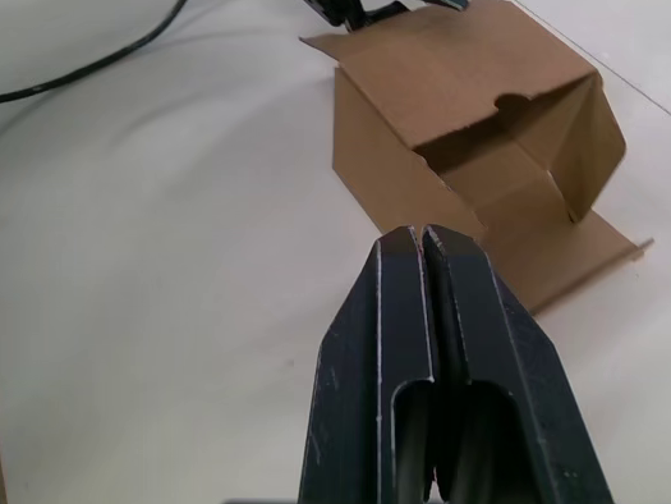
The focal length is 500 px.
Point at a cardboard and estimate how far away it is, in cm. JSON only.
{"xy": [445, 78], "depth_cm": 22.7}
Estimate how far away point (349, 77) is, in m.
0.225
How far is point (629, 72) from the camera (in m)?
0.344
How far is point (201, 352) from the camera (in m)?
0.219
